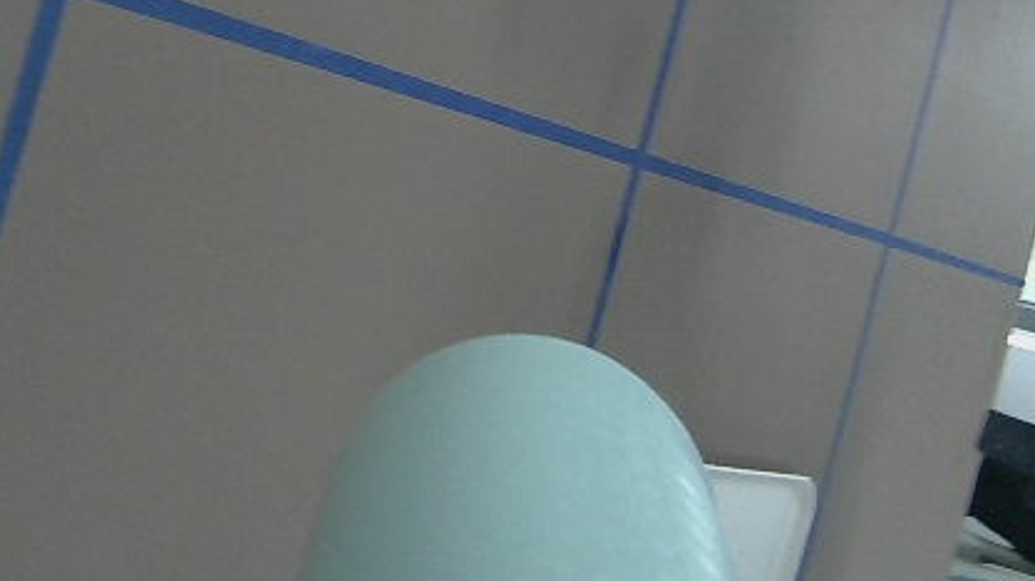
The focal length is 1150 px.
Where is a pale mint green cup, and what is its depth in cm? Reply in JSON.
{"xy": [517, 564], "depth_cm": 13.0}
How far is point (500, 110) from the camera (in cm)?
60.4
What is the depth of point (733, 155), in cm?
78.0
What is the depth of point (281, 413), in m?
0.532
